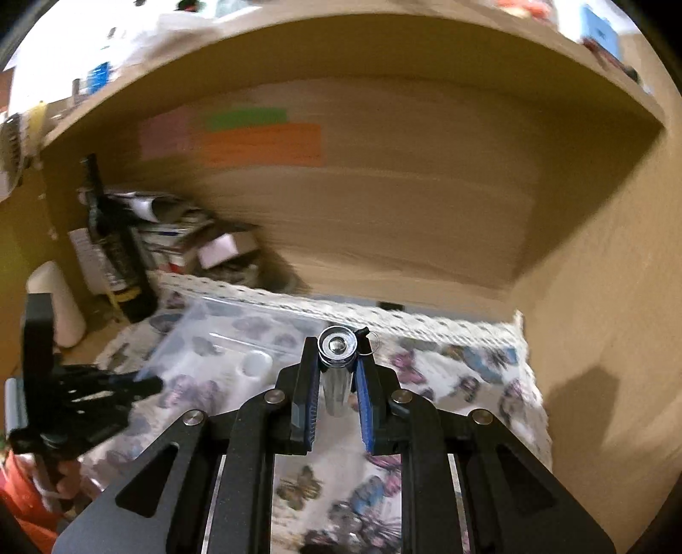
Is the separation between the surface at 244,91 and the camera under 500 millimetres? yes
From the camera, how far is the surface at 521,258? 322 millimetres
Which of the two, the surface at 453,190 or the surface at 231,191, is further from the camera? the surface at 231,191
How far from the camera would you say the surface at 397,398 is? 76 millimetres
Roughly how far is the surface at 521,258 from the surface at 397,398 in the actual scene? 366 millimetres
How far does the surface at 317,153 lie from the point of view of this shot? 332 millimetres
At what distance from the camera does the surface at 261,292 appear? 363 millimetres
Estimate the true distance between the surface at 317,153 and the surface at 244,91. 152 millimetres
